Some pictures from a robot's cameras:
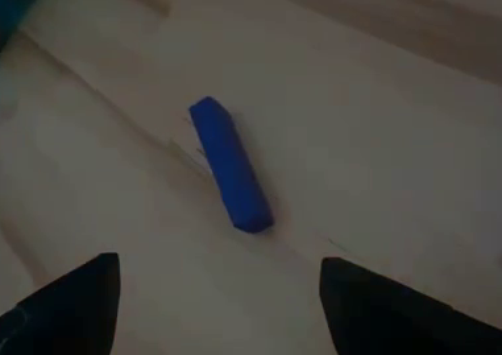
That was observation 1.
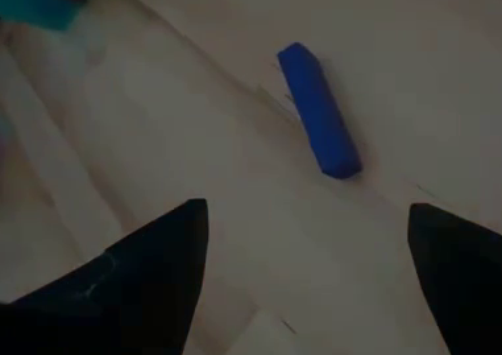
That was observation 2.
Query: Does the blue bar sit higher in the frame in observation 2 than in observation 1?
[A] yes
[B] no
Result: [A] yes
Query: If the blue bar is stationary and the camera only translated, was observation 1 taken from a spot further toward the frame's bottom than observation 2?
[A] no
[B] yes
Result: [A] no
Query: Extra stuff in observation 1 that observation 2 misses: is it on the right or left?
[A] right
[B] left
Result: [A] right
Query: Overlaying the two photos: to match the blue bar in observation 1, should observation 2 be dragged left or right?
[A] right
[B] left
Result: [B] left
